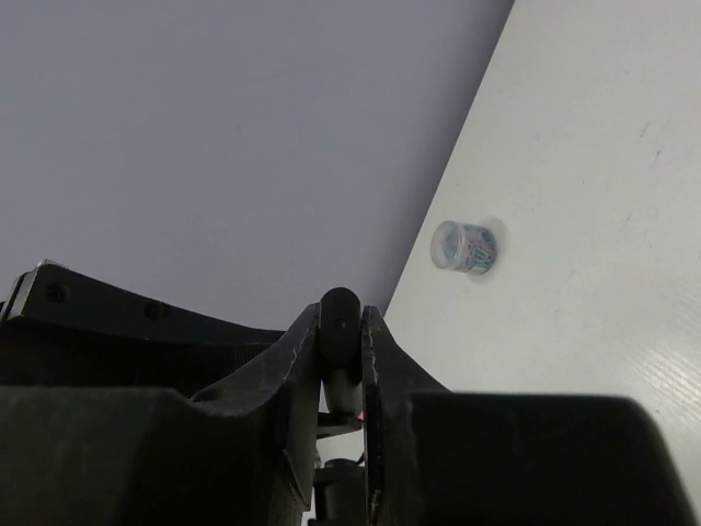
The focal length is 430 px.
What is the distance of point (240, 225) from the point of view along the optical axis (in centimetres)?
64.2

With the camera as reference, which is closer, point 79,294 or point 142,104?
point 79,294

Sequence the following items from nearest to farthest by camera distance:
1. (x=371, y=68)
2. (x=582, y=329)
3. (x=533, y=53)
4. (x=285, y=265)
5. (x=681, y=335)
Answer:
(x=681, y=335) → (x=582, y=329) → (x=533, y=53) → (x=371, y=68) → (x=285, y=265)

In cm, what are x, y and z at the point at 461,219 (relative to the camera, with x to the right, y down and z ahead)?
(13.5, -5.4, 57.1)

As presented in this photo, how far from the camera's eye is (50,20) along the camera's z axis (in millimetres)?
472

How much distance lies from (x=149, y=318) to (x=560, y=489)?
165 millimetres

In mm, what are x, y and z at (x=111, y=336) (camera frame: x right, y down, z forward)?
(-89, 27, 153)

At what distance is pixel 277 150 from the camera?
608 millimetres

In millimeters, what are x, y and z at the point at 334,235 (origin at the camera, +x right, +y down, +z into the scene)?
(-40, -41, 691)

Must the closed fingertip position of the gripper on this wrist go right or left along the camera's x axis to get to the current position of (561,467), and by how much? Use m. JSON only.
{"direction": "right", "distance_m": 0.020}

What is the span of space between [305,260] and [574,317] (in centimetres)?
42.1

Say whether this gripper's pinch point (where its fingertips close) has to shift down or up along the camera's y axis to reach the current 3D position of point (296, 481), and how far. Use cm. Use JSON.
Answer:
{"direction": "down", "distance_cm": 2.3}

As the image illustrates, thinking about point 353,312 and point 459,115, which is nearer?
point 353,312

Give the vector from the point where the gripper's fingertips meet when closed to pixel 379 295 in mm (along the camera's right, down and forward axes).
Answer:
(41, 42, 613)

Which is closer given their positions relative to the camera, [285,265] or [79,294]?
[79,294]

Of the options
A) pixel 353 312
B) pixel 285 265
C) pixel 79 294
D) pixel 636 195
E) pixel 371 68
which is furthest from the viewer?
pixel 285 265

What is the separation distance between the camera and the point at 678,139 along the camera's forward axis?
330 mm

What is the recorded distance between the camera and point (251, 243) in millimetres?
659

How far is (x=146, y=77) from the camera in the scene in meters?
0.523

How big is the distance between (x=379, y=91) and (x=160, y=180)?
12.84 inches

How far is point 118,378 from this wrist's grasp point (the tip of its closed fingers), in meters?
0.090

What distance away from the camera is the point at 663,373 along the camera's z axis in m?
0.314

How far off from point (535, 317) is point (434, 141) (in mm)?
336

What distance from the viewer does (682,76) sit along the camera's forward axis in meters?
0.335

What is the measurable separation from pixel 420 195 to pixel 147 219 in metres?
0.408

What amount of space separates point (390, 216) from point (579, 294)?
36.1 centimetres

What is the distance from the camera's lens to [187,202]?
0.604 meters
